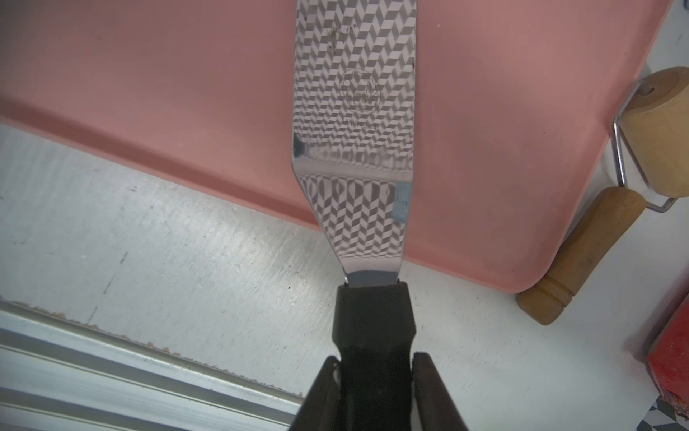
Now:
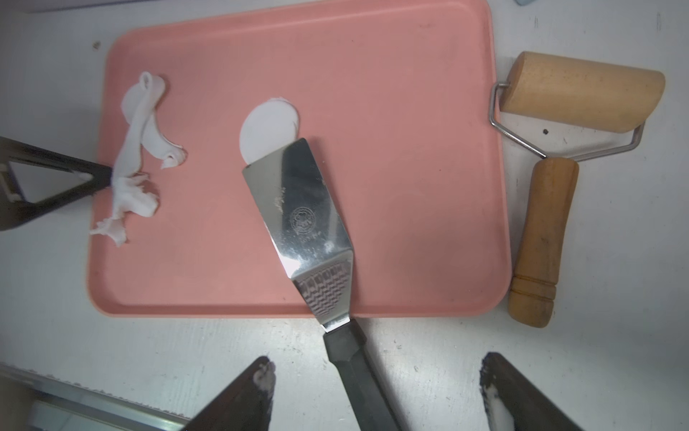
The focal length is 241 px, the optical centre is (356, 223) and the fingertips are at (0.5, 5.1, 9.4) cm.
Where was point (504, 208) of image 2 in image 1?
[574, 208]
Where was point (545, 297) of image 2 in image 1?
[563, 304]
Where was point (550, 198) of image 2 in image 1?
[614, 227]
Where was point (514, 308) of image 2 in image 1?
[533, 303]
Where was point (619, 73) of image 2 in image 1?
out of view
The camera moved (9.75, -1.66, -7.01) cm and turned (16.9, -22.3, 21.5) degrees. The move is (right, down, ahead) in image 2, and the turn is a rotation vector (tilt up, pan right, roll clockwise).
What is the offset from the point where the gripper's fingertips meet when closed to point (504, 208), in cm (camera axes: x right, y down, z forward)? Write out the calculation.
Same point in image 1: (574, 208)
Lens distortion: small
With the camera's turn undone = (574, 208) rotated by (-16.9, 22.3, -21.5) degrees = (810, 139)
Shift in x = 810 - 504 = 306 px
Pixels from centre = 810 - 356 = 454 px
Depth = (focal length * move right - pixels from centre * move ahead) / shift = (241 * 9.75 - 454 * (-7.01)) / 306 = (2349.75 - (-3182.54)) / 306 = 5532.29 / 306 = 18.1 cm
Right of the camera = (x - centre x) * depth / focal length = (504 - 356) * 18.1 / 241 = 11.1 cm
Down from the camera = (y - centre y) * depth / focal length = (208 - 223) * 18.1 / 241 = -1.1 cm
From the fingertips = (right, down, depth) - fingertips = (11.1, -1.1, 18.1) - (0.5, 5.1, 9.4) = (10.6, -6.2, 8.7) cm
Would the fingertips close on that exact spot? no
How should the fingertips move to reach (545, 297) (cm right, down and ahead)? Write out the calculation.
Same point in image 1: (563, 304)
Lens distortion: small
With the camera's turn undone = (563, 304) rotated by (-16.9, 22.3, -21.5) degrees = (961, 298)
Shift in x = 961 - 545 = 416 px
Pixels from centre = 961 - 356 = 605 px
Depth = (focal length * move right - pixels from centre * move ahead) / shift = (241 * 9.75 - 605 * (-7.01)) / 416 = (2349.75 - (-4241.05)) / 416 = 6590.8 / 416 = 15.8 cm
Right of the camera ≈ 12.4 cm
Down from the camera ≈ 4.5 cm
From the fingertips = (right, down, depth) - fingertips = (12.4, 4.5, 15.8) - (0.5, 5.1, 9.4) = (11.9, -0.6, 6.4) cm
Would the fingertips close on that exact spot? no
